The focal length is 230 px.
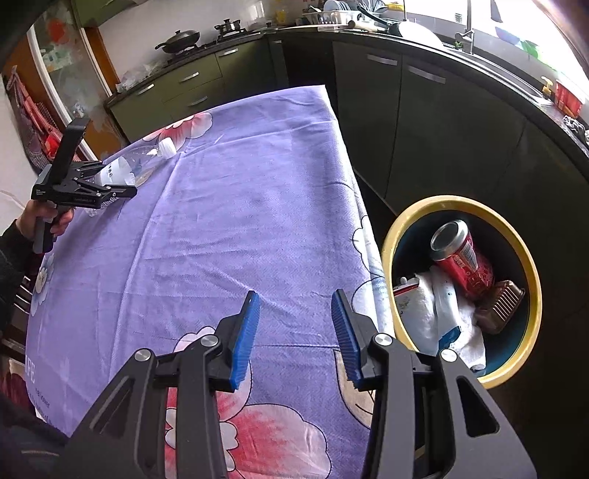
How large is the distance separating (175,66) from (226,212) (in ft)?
5.521

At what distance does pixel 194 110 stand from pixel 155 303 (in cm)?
175.6

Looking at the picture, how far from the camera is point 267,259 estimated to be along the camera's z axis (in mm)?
179

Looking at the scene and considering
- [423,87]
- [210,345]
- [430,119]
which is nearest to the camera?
[210,345]

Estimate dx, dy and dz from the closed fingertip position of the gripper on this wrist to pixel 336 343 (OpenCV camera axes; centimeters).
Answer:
(2.7, 2.9, 0.6)

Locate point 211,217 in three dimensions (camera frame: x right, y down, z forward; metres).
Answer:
(-0.080, -0.025, 0.215)

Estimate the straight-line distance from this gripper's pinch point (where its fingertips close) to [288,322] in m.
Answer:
0.027

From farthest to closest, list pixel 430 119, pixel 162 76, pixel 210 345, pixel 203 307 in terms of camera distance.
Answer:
pixel 162 76, pixel 430 119, pixel 203 307, pixel 210 345

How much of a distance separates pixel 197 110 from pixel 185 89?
211 mm

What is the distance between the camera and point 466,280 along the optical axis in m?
0.216

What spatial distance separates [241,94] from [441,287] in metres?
1.819

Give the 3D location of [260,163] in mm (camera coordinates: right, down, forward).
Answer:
(-37, -91, 248)

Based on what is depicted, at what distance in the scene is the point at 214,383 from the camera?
62mm

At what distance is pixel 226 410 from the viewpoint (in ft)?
0.391

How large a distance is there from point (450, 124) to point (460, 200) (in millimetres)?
395

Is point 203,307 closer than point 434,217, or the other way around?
point 203,307

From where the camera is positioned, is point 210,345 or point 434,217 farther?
point 434,217

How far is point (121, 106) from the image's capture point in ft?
3.571

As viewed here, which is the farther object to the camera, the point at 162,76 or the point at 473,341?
the point at 162,76

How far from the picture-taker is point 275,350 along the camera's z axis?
5.50 inches

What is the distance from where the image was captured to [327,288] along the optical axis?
157 mm

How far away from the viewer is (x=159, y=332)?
0.157 m

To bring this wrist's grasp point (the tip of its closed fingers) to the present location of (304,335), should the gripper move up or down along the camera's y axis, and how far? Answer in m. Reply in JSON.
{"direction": "down", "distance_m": 0.025}

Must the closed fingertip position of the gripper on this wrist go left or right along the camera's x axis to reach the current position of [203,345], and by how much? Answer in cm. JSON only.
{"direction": "left", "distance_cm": 3.4}

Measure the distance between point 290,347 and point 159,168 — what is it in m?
0.316

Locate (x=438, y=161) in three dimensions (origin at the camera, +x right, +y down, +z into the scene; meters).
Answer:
(0.445, -0.250, 0.560)

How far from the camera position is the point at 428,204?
234 mm
